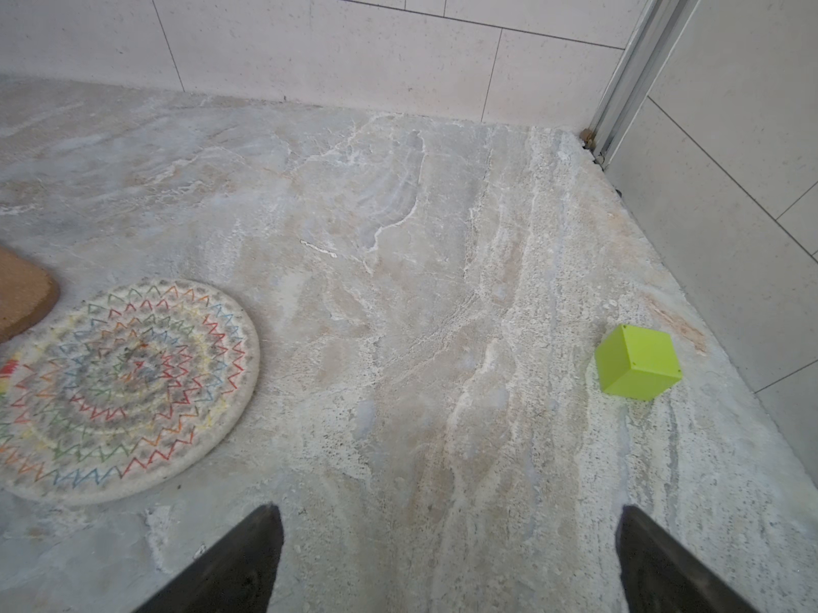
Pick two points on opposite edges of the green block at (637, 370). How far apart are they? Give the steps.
Physical size: about 3.9 cm
Edges: (632, 398), (645, 328)
Size in the image = sqrt((645 - 632)^2 + (398 - 328)^2) = 71 px
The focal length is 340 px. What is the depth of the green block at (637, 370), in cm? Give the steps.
Distance from the camera = focal length * physical size / size in the image = 340 * 3.9 / 71 = 18.7 cm
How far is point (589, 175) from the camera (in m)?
0.356
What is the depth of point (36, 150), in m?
0.245
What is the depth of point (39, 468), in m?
0.139
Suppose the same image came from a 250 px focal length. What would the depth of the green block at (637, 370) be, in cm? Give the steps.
Distance from the camera = focal length * physical size / size in the image = 250 * 3.9 / 71 = 13.7 cm
